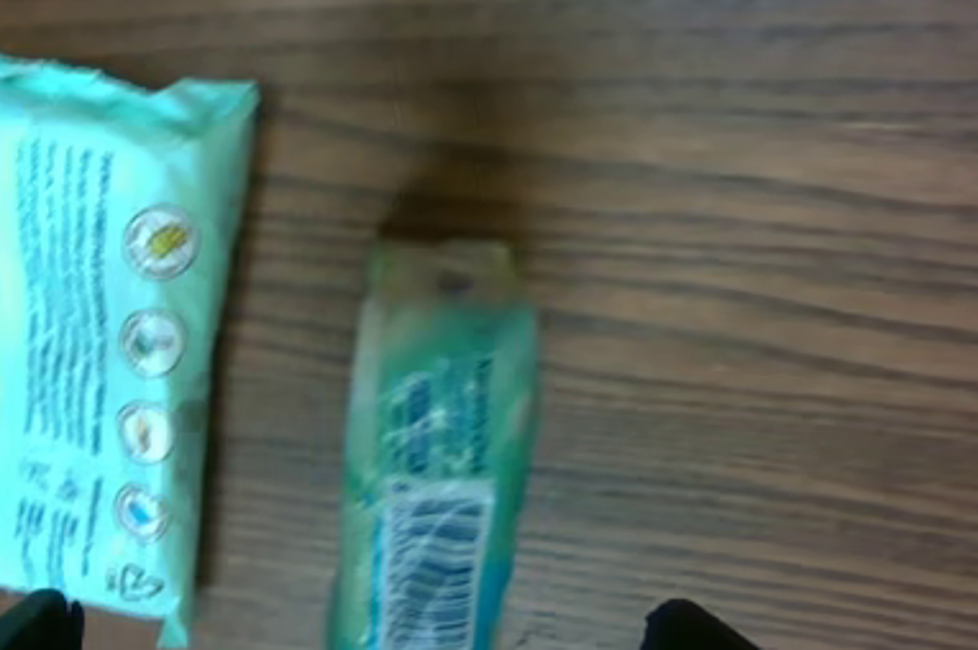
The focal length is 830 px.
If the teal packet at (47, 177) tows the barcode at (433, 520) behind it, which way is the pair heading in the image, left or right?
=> Left.
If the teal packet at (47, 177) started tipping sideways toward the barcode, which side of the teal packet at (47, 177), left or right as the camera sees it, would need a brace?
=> Right.
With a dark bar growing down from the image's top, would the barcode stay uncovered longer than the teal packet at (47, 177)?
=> Yes.
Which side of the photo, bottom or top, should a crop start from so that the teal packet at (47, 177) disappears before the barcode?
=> Top.
